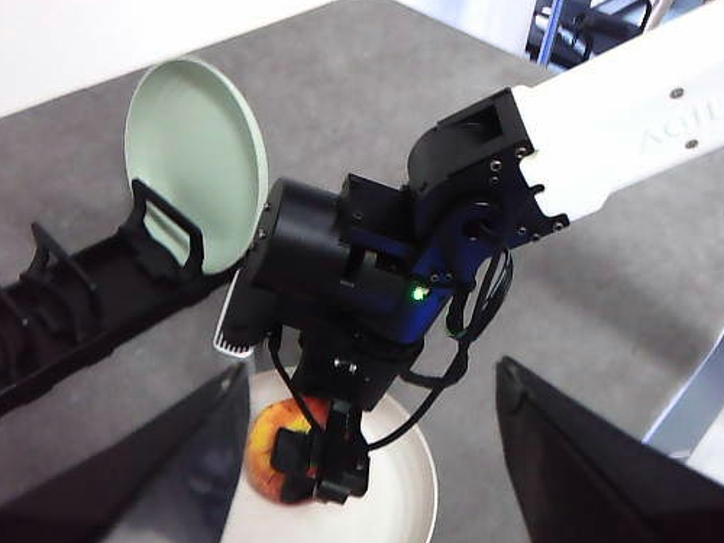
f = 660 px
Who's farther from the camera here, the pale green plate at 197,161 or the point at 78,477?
the pale green plate at 197,161
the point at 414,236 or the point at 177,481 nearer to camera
the point at 177,481
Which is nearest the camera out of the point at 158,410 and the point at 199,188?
the point at 158,410
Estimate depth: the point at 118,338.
58.1 cm
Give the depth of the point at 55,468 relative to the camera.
50.6 cm
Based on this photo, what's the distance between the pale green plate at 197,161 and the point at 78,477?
57.1 cm
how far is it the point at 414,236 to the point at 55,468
34.5 cm
